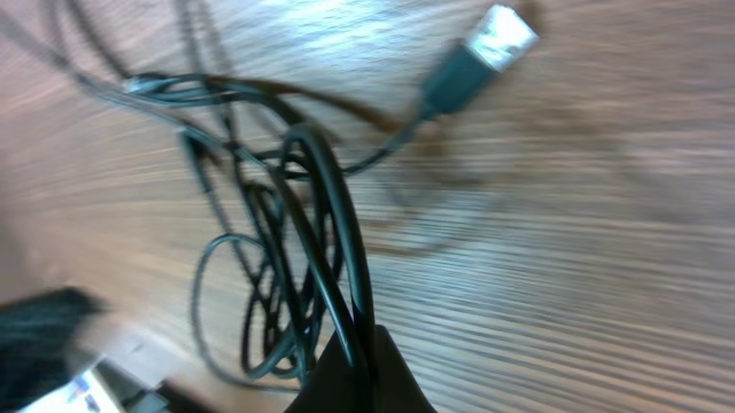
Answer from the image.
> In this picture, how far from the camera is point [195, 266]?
Roughly 273 millimetres
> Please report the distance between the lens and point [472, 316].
Roughly 150 millimetres
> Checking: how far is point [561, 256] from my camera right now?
Roughly 119 millimetres
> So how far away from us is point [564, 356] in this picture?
Roughly 135 millimetres
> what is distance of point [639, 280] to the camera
Roughly 109 millimetres
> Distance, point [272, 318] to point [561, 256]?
Roughly 157 millimetres
